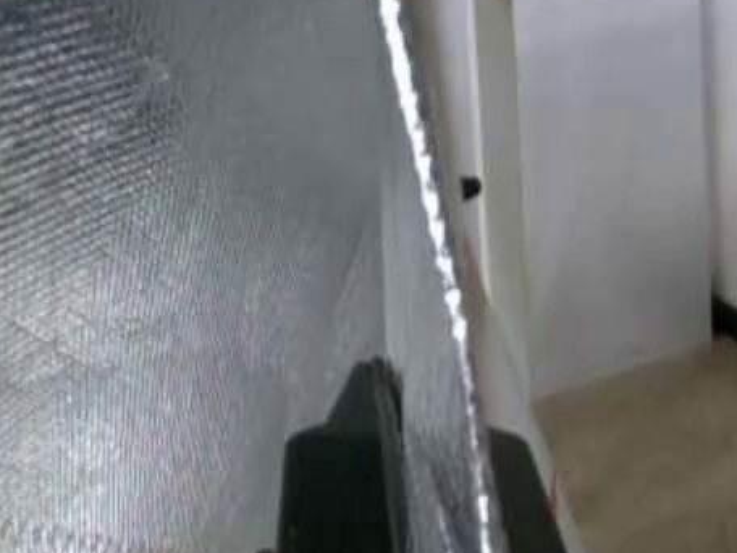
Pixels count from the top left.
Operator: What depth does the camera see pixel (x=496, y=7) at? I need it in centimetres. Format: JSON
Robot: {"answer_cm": 89.1}
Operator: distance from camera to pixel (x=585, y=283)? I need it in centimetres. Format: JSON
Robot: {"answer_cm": 144.3}
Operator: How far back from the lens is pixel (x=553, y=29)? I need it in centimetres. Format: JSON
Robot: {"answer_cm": 135.7}
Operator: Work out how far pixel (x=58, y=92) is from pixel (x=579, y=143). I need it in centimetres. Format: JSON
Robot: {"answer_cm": 131.4}
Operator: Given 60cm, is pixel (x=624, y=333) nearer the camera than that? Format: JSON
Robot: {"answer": false}
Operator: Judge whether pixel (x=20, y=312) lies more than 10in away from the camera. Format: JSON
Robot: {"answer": false}
